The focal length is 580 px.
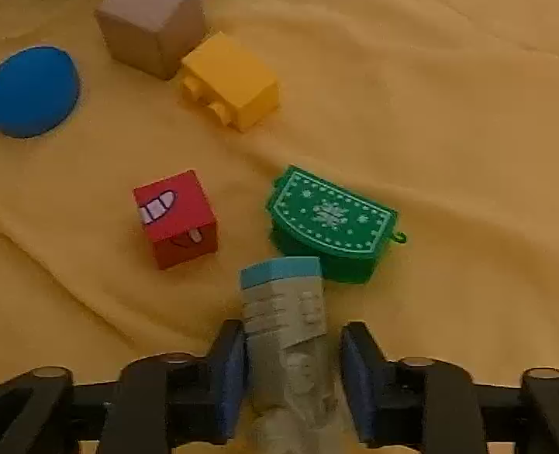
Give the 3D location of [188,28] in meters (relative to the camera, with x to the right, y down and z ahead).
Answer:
(-0.035, -0.075, 0.207)

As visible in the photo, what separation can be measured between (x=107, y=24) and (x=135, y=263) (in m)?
0.09

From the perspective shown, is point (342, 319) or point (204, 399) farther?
point (342, 319)

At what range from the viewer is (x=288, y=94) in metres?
0.21

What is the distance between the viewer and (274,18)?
22.2 centimetres

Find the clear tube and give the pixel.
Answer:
(291, 347)

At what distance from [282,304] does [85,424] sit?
59 mm

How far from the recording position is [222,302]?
0.575ft

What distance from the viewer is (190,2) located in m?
0.20

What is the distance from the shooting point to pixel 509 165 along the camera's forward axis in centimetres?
19.4

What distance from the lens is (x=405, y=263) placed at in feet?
0.59

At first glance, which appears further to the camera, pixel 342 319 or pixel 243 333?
pixel 342 319

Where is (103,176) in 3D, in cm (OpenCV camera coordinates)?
(-6.2, -1.7, 19.5)

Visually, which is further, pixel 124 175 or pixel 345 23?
pixel 345 23

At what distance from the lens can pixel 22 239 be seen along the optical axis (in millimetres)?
182

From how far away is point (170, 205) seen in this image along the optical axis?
170 mm

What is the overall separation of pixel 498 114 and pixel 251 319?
12.8 centimetres

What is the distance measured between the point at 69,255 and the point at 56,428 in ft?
0.36
